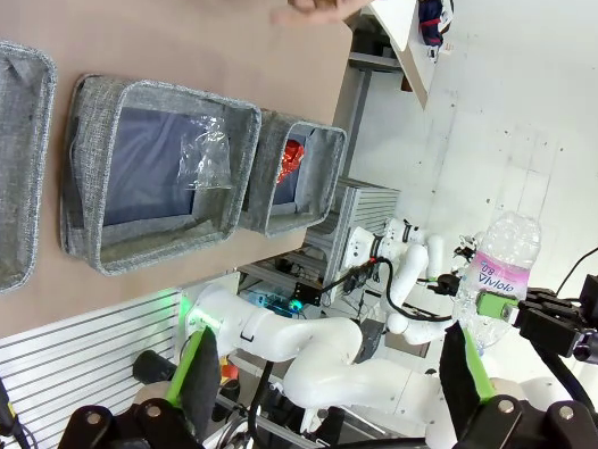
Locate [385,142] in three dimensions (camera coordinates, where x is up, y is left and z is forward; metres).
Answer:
(0.730, -0.771, 3.572)

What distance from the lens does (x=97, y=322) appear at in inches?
28.36

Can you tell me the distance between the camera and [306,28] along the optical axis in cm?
79.6

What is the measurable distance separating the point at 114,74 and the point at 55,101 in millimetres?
87

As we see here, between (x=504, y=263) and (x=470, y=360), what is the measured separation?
0.280 metres

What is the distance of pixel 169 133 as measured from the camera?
0.559 meters

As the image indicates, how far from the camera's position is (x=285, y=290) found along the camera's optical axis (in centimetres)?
216.7

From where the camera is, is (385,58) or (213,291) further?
(385,58)

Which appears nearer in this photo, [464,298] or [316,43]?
[464,298]

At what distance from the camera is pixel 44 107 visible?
31.3 centimetres

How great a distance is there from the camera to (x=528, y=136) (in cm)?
302.1

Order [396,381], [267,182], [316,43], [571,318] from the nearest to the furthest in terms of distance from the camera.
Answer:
[571,318], [267,182], [396,381], [316,43]

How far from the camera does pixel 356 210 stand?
204.3 centimetres

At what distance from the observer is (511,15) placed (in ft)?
7.649

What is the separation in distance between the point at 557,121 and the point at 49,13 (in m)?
3.556

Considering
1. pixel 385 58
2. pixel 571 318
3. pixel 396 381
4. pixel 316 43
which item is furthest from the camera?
pixel 385 58

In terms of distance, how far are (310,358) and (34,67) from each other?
72.3 centimetres

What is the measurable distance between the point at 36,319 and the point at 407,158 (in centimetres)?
339.9

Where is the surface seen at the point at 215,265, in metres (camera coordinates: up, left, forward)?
(-0.078, 0.160, 0.777)

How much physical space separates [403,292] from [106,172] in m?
1.643

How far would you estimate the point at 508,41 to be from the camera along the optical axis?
283.0 centimetres

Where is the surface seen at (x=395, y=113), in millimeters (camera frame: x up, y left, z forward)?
(992, -850, 3513)

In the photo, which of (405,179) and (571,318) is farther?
(405,179)
